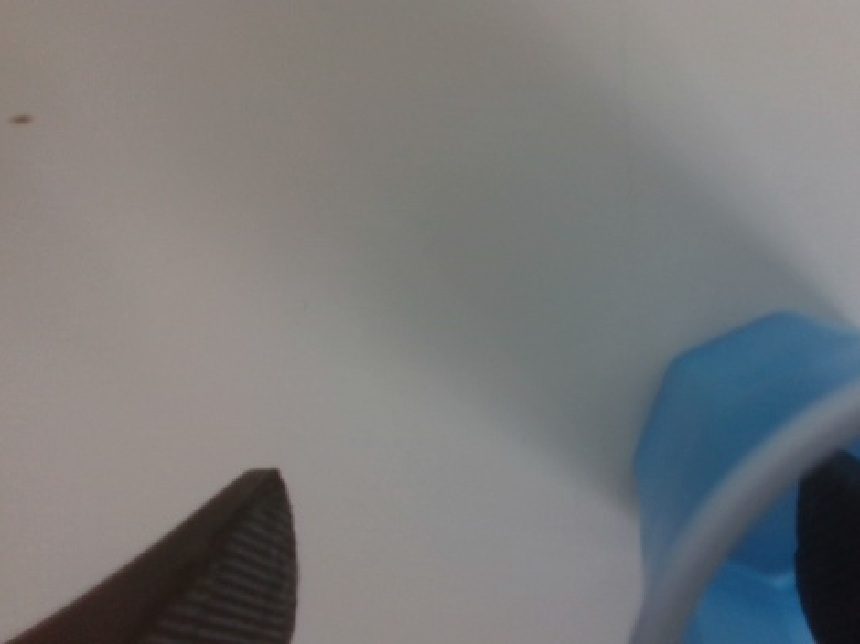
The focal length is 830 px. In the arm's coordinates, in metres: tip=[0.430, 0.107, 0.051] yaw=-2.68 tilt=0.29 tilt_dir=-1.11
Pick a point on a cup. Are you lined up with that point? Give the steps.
Cup: at (743, 407)
Going straight down, the gripper lands at: (553, 470)
Gap right in the image: about 0.033 m
Gap up in the image: about 0.010 m
Image right, in the arm's axes = (cos(yaw), sin(yaw)) = (cos(-2.68), sin(-2.68)) = (-0.895, -0.445)
Image up, in the arm's axes = (-sin(yaw), cos(yaw)) = (0.445, -0.895)
Move = gap right * image right + gap up * image up = 0.033 * (-0.895, -0.445) + 0.010 * (0.445, -0.895) = (-0.025, -0.024) m
Goal = tip + move = (0.430, 0.107) + (-0.025, -0.024) = (0.405, 0.083) m
Length of the move = sqrt((-0.025)^2 + (-0.024)^2) = 0.035 m
Lined up (within 0.02 m)? 0.035 >= 0.02, so no
